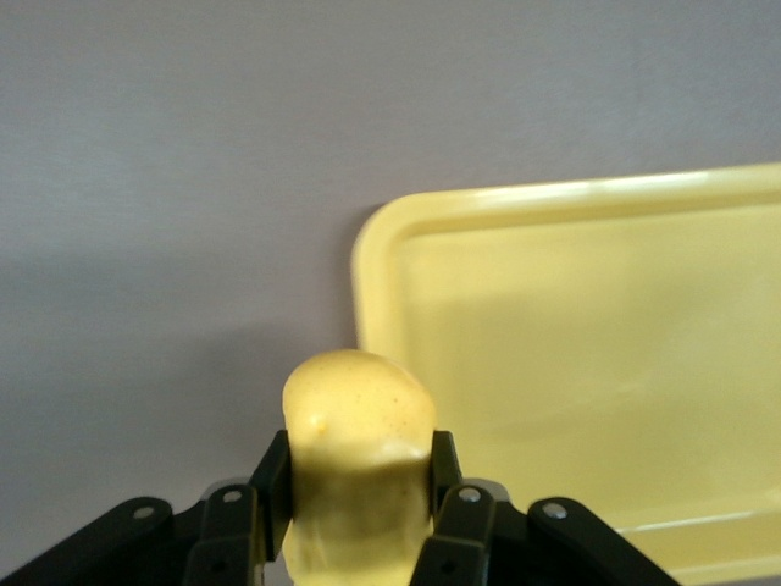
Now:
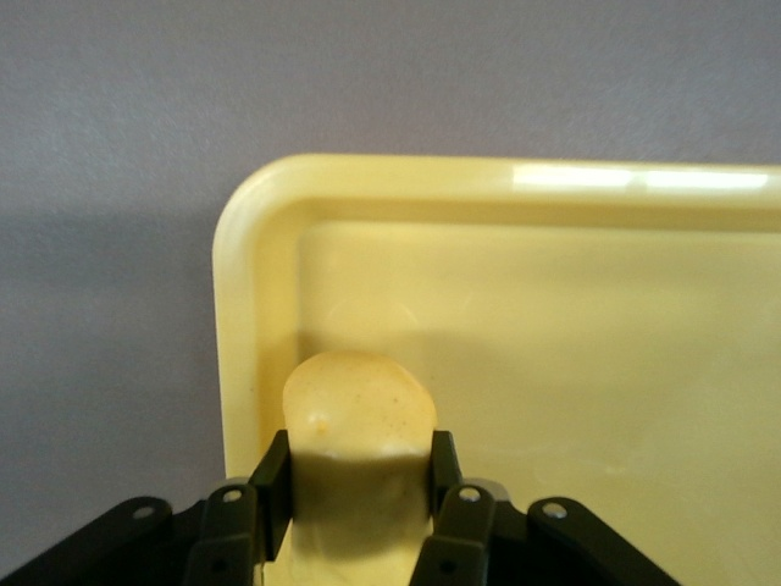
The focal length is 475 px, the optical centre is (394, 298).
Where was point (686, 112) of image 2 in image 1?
[650, 145]
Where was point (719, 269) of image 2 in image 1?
[683, 248]
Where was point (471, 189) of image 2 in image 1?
[517, 213]
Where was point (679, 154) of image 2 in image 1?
[648, 173]
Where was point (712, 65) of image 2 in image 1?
[663, 112]
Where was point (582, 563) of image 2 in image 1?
on the gripper
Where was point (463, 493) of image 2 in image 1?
on the gripper
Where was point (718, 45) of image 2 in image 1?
[665, 99]
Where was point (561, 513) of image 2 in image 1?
on the gripper
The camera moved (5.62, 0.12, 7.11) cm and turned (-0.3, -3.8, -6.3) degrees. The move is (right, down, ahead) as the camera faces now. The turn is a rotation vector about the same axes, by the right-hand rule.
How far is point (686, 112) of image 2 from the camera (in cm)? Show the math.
Match in image 1: (650, 145)
Lens distortion: small
Corrected for the turn = (650, 145) rotated by (0.3, 3.8, 6.3) degrees = (709, 168)
Disparity in y = 168 - 112 = 56 px
Pixels from centre = 168 - 298 = -130 px
Depth = (focal length * move down - pixels from centre * move ahead) / disparity = (475 * 0.12 - (-130) * 7.11) / 56 = (57 - (-924.3)) / 56 = 981.3 / 56 = 17.5 cm
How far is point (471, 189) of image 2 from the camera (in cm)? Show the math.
Match in image 1: (517, 213)
Lens distortion: small
Corrected for the turn = (517, 213) rotated by (0.3, 3.8, 6.3) degrees = (560, 225)
Disparity in x = 560 - 471 = 89 px
Pixels from centre = 560 - 394 = 166 px
Depth = (focal length * move right - pixels from centre * move ahead) / disparity = (475 * 5.62 - 166 * 7.11) / 89 = (2669.5 - 1180.26) / 89 = 1489.24 / 89 = 16.7 cm
